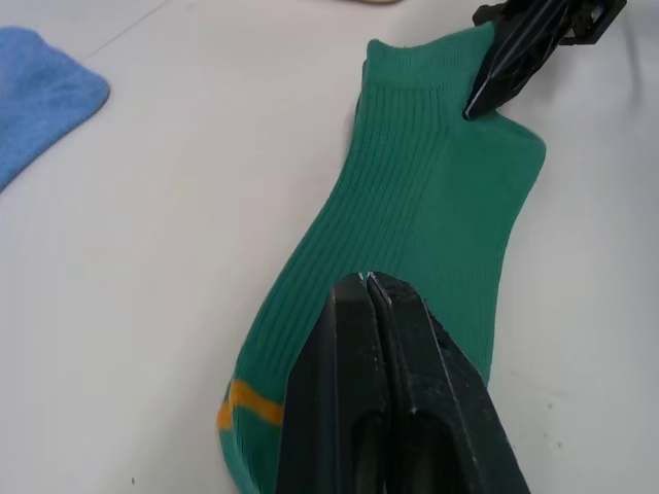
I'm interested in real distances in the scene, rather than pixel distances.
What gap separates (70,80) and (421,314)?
25.8cm

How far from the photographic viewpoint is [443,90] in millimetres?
192

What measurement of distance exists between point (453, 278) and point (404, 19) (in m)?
0.249

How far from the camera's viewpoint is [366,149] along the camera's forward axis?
0.583 feet

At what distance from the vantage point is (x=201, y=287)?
6.35 inches

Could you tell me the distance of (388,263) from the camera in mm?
146

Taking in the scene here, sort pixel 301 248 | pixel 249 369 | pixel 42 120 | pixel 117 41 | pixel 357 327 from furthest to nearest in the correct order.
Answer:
1. pixel 117 41
2. pixel 42 120
3. pixel 301 248
4. pixel 249 369
5. pixel 357 327

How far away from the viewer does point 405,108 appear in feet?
0.617

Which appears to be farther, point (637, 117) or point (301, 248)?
point (637, 117)

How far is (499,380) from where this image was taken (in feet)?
0.470

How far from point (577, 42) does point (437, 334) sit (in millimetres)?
211

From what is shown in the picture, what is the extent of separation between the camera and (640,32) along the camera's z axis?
0.972ft

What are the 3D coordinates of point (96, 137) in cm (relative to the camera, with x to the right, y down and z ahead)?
(-13.4, -6.2, 22.5)

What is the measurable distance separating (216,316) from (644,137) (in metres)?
0.249

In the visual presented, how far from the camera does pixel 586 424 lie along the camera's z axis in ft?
0.447

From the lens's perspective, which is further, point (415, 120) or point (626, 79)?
point (626, 79)

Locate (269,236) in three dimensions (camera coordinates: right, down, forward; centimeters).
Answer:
(-2.8, -0.4, 17.6)

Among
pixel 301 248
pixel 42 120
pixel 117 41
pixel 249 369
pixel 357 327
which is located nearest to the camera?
pixel 357 327

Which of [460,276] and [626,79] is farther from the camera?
[626,79]

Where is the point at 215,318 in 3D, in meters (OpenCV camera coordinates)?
(-0.044, 0.027, 0.152)

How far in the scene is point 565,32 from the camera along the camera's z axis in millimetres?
190

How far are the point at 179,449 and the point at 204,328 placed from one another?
41mm
